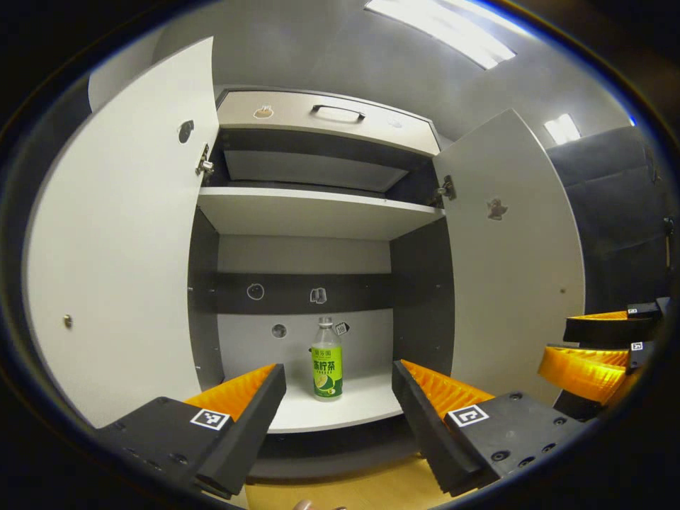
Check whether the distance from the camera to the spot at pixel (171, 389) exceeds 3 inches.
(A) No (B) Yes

B

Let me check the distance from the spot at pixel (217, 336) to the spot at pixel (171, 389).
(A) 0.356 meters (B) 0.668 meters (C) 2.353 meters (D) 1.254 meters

A

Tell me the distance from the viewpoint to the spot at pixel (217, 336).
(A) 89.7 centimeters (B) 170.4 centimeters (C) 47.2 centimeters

C

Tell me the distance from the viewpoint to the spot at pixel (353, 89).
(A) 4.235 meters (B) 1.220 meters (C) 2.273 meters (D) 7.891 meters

B

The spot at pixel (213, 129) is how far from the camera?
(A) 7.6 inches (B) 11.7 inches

B

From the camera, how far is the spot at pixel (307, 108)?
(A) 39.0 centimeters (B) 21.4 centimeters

A

